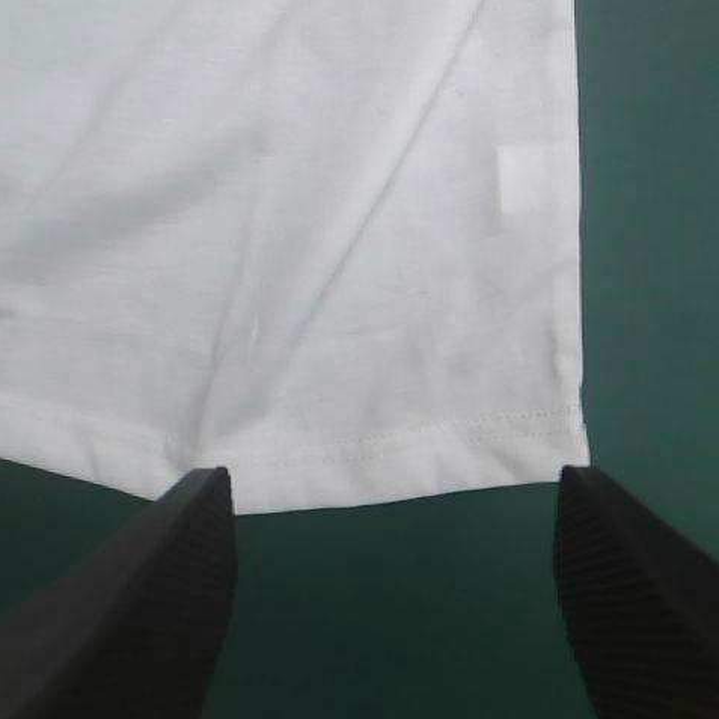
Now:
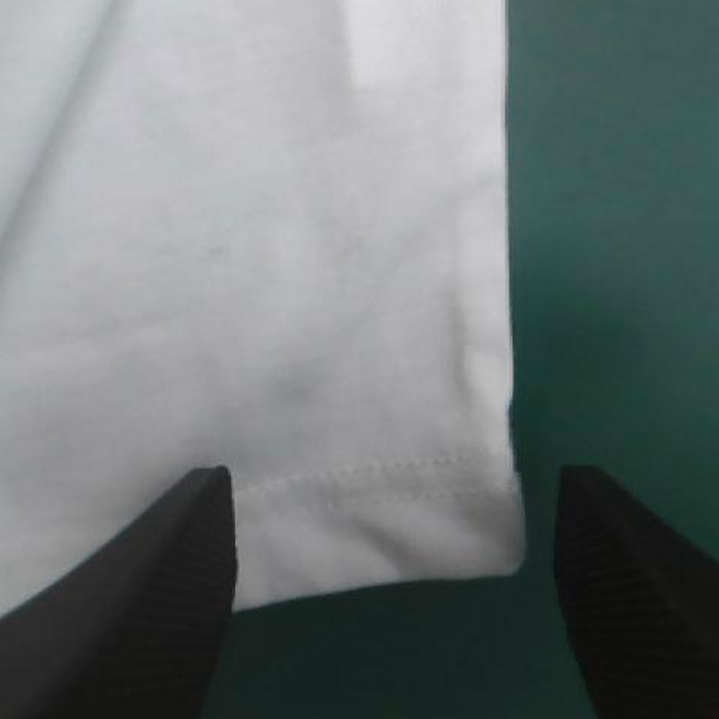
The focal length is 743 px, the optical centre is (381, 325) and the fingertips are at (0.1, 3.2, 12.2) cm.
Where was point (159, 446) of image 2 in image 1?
[382, 397]
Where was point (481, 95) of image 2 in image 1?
[567, 219]
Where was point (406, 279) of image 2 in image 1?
[523, 314]
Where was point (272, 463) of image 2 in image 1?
[444, 411]
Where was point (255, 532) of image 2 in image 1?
[432, 452]
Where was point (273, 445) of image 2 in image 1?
[447, 401]
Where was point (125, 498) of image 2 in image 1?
[361, 427]
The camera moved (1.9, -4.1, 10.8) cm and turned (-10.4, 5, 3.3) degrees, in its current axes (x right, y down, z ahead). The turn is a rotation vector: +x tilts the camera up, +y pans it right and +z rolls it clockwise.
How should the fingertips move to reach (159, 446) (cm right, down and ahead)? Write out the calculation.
In image 1: (382, 397)
Lens distortion: small
Corrected for the turn = (382, 397) rotated by (10.4, -5, -3.3) degrees = (317, 263)
Disparity in y = 263 - 446 = -183 px
Pixels from centre = 263 - 325 = -62 px
Depth = (focal length * move down - pixels from centre * move ahead) / disparity = (743 * (-4.1) - (-62) * 10.8) / (-183) = (-3046.3 - (-669.6)) / (-183) = -2376.7 / (-183) = 13.0 cm
Right of the camera = (x - centre x) * depth / focal length = (159 - 381) * 13.0 / 743 = -3.9 cm
Down from the camera = (y - centre y) * depth / focal length = (446 - 325) * 13.0 / 743 = 2.1 cm
From the fingertips = (right, down, depth) - fingertips = (-3.9, 2.1, 13.0) - (0.1, 3.2, 12.2) = (-4.0, -1.1, 0.8) cm
Would closing now pinch that exact spot? maybe
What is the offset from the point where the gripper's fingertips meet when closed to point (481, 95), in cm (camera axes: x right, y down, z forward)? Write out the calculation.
In image 1: (567, 219)
Lens distortion: small
Corrected for the turn = (567, 219) rotated by (10.4, -5, -3.3) degrees = (495, 70)
Disparity in y = 70 - 95 = -25 px
Pixels from centre = 70 - 325 = -255 px
Depth = (focal length * move down - pixels from centre * move ahead) / disparity = (743 * (-4.1) - (-255) * 10.8) / (-25) = (-3046.3 - (-2754)) / (-25) = -292.3 / (-25) = 11.7 cm
Right of the camera = (x - centre x) * depth / focal length = (481 - 381) * 11.7 / 743 = 1.6 cm
Down from the camera = (y - centre y) * depth / focal length = (95 - 325) * 11.7 / 743 = -3.6 cm
From the fingertips = (right, down, depth) - fingertips = (1.6, -3.6, 11.7) - (0.1, 3.2, 12.2) = (1.5, -6.8, -0.5) cm
Would closing now pinch that exact spot? no
